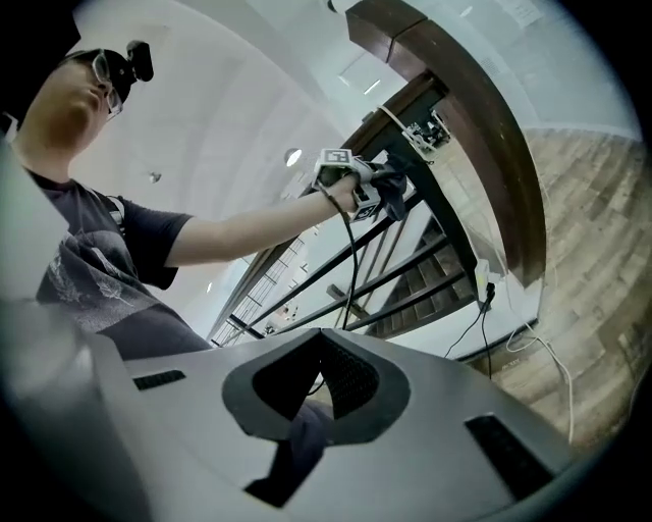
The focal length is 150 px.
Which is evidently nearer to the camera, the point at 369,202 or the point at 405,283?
the point at 369,202

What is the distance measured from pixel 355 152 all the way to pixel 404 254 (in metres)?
1.914

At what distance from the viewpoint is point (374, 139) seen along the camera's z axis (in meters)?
0.333

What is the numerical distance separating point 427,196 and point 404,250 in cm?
174.9

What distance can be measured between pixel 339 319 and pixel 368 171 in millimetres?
3120

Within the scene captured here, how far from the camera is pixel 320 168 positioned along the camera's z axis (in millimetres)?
290

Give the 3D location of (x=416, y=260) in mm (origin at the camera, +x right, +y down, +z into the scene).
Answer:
(324, 9, 500)

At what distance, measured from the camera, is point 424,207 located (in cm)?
158.2

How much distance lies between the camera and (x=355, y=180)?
0.288m

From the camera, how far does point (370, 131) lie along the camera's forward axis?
320 millimetres

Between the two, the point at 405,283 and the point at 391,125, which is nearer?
the point at 391,125

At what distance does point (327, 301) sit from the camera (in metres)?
2.979

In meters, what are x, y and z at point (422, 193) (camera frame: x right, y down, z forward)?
(0.275, -0.183, 0.373)

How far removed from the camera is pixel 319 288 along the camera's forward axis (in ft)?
9.349

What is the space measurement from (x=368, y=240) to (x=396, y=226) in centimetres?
156.6

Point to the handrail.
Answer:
[489, 133]

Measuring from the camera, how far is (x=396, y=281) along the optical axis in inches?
87.85

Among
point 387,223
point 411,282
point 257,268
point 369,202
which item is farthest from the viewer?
point 411,282
